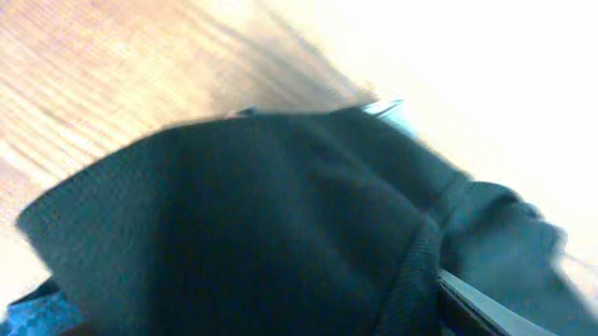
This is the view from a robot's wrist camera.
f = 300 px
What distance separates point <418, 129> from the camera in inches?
14.4
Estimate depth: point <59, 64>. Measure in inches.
9.8
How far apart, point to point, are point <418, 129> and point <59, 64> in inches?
14.3
